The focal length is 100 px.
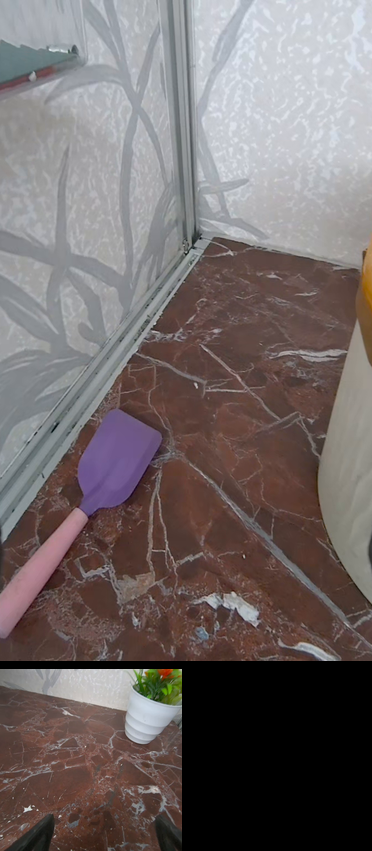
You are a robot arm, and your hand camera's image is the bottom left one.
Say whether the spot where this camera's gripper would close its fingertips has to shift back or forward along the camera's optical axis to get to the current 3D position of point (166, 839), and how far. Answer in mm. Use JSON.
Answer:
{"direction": "back", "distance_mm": 22}

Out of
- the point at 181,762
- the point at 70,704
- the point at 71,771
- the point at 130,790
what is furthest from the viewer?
the point at 70,704

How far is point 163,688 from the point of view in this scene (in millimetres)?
185

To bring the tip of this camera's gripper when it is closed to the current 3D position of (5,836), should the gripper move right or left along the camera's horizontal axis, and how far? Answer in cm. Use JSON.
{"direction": "left", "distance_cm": 12.4}

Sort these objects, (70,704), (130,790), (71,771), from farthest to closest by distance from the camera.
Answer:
(70,704)
(71,771)
(130,790)

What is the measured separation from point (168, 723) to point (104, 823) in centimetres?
25.6

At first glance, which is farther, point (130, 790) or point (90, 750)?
point (90, 750)

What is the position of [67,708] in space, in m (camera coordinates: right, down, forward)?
(-0.084, -0.177, 0.386)

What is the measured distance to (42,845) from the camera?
0.277ft

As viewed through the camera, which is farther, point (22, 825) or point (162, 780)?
point (162, 780)

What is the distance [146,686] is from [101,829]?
28.6 cm

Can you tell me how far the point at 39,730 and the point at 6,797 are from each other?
0.172 metres

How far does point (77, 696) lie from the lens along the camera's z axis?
441 millimetres

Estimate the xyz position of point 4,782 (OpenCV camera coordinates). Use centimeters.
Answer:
(-15.2, 3.8, 20.1)

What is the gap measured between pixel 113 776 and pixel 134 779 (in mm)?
48

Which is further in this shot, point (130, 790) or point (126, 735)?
point (126, 735)

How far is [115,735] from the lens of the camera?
1.013 ft

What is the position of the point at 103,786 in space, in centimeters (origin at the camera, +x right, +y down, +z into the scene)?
(2.7, 5.0, 20.4)

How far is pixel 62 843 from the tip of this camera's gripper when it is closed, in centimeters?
9.3

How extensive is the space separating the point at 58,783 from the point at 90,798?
6.8 centimetres

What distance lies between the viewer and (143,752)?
0.271 meters

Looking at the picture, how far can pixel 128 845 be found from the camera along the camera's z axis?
0.148m

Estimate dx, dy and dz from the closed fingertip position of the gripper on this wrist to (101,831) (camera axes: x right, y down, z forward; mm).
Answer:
(7, 53, 64)

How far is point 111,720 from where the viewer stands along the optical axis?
36.2cm

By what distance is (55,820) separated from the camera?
0.166 metres

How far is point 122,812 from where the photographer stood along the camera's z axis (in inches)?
6.91

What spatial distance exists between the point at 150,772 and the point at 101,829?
0.543ft
